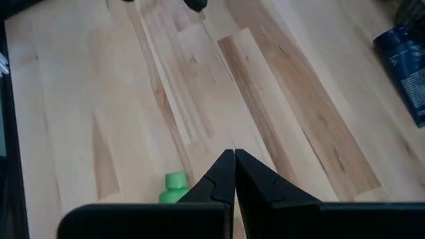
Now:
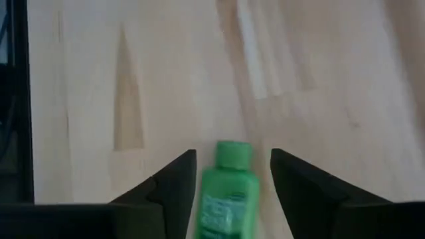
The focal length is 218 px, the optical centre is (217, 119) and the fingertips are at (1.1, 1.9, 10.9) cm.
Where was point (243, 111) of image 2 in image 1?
[178, 153]
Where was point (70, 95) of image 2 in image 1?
[58, 167]
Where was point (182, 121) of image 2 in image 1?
[142, 166]
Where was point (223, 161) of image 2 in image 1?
[170, 185]
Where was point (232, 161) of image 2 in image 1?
[175, 184]
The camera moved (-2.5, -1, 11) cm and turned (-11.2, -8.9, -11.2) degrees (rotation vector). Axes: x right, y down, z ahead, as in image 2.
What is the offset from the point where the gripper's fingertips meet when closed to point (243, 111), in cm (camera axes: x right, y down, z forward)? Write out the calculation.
In image 1: (178, 153)
Lens distortion: small
Corrected for the turn = (178, 153) rotated by (11.2, 8.9, 11.2) degrees = (211, 105)
Parallax in x = 211 - 243 = -32 px
Pixels from centre = 211 - 217 = -6 px
Depth = (focal length * move right - pixels from centre * move ahead) / parallax = (218 * (-2.5) - (-6) * 11) / (-32) = (-545 - (-66)) / (-32) = -479 / (-32) = 15.0 cm
Right of the camera = (x - centre x) * depth / focal length = (243 - 217) * 15.0 / 218 = 1.8 cm
Down from the camera = (y - centre y) * depth / focal length = (111 - 119) * 15.0 / 218 = -0.6 cm
From the fingertips = (right, down, depth) - fingertips = (1.8, -0.6, 15.0) - (1.1, 1.9, 10.9) = (0.7, -2.5, 4.1) cm
Between the fingers? no
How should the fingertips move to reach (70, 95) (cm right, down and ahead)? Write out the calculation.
In image 1: (58, 167)
Lens distortion: small
Corrected for the turn = (58, 167) rotated by (11.2, 8.9, 11.2) degrees = (104, 96)
Parallax in x = 104 - 70 = 34 px
Pixels from centre = 104 - 217 = -113 px
Depth = (focal length * move right - pixels from centre * move ahead) / parallax = (218 * (-2.5) - (-113) * 11) / 34 = (-545 - (-1243)) / 34 = 698 / 34 = 20.5 cm
Right of the camera: about -14.1 cm
Down from the camera: about -2.3 cm
From the fingertips = (right, down, depth) - fingertips = (-14.1, -2.3, 20.5) - (1.1, 1.9, 10.9) = (-15.2, -4.2, 9.6) cm
Between the fingers? no
